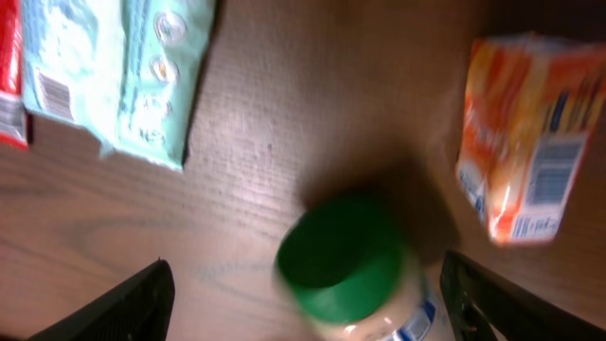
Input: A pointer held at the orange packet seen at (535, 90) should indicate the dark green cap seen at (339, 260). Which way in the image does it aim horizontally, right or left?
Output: left
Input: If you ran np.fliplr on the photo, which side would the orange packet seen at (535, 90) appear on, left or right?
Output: left
